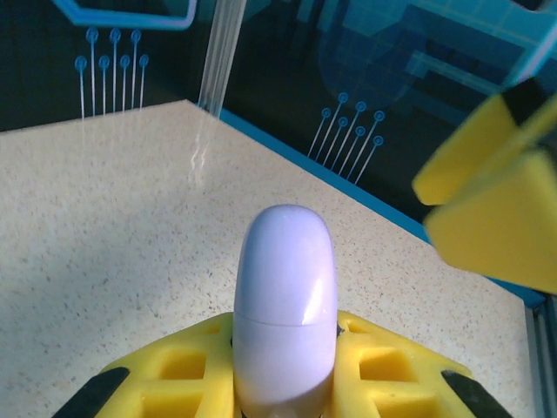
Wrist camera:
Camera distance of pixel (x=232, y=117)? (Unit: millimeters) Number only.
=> 737
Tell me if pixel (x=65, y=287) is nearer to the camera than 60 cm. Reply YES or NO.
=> YES
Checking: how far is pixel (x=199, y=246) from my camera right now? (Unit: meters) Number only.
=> 0.393
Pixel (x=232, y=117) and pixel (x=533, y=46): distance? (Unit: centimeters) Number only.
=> 52.7
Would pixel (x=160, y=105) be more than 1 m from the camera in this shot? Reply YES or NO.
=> NO
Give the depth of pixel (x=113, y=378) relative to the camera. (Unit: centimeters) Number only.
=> 6.3
